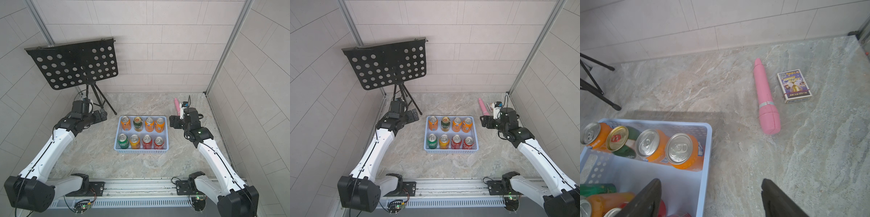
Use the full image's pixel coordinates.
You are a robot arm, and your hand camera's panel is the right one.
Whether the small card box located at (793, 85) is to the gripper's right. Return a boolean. true
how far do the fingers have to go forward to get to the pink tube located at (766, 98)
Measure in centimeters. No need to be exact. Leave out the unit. 23
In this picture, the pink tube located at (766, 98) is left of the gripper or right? right
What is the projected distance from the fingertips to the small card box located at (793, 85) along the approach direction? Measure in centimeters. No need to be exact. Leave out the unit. 27
